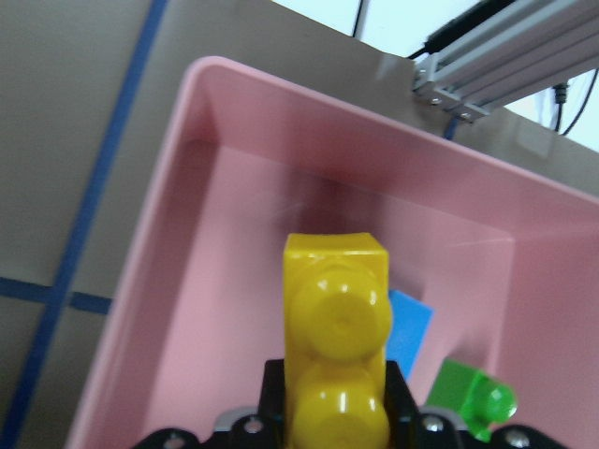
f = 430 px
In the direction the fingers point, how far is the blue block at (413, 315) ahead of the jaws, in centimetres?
13.8
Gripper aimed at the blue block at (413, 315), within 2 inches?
No.
